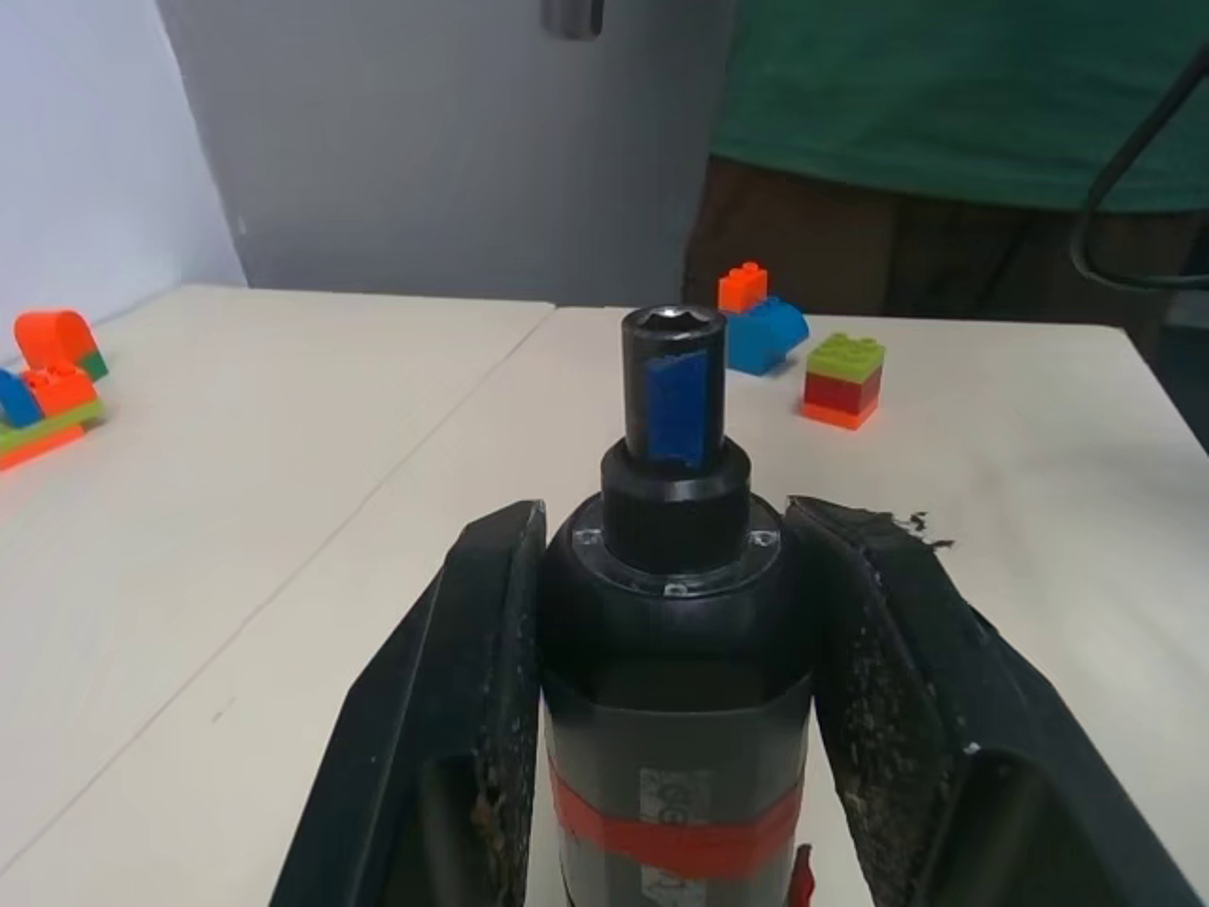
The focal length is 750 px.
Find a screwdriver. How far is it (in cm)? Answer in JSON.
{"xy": [675, 626], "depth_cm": 7.7}
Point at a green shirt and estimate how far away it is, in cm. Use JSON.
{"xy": [954, 97], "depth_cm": 49.2}
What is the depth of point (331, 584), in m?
0.318
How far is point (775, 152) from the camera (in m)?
0.555
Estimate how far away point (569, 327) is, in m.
0.550
